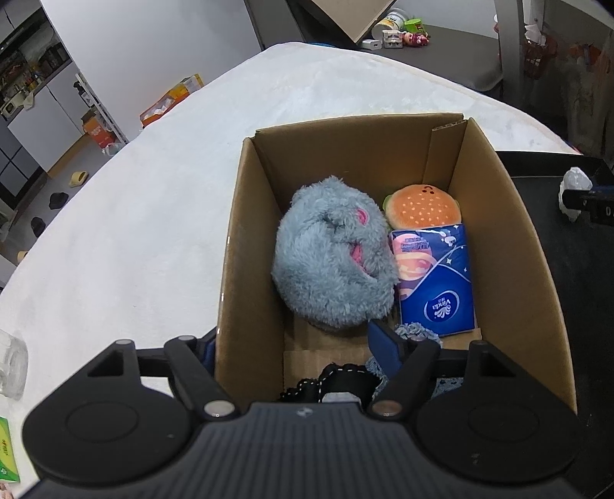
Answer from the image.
nearest pick (the point at [411, 88], the point at [463, 268]): The point at [463, 268]
Euclidean distance the point at [463, 268] to the point at [145, 281]: 29.4 cm
straight-line distance the point at [406, 160] to the point at [414, 112]: 17.9 cm
